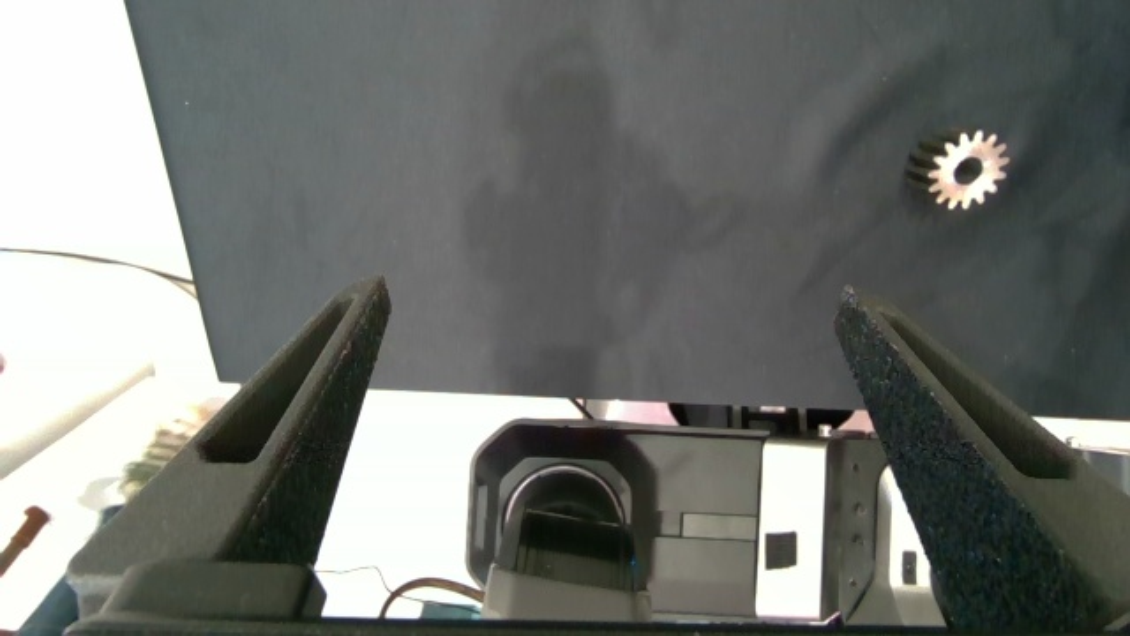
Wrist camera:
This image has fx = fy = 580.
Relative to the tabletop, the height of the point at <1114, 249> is 0 mm.
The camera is 345 mm above the tabletop.
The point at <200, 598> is 303 mm above the tabletop.
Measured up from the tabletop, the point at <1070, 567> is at 295 mm.
